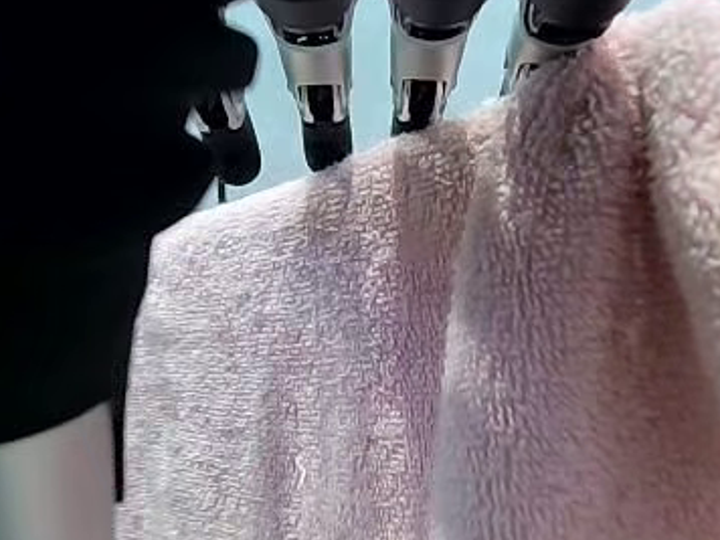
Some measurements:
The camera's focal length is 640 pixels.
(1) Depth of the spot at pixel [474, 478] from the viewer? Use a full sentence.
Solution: The z-distance from the camera to the spot at pixel [474, 478] is 123 mm.
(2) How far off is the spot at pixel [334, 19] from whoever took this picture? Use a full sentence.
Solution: The photo places the spot at pixel [334, 19] at a depth of 123 mm.
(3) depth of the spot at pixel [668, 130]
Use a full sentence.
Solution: From the lens, the spot at pixel [668, 130] is about 106 mm away.
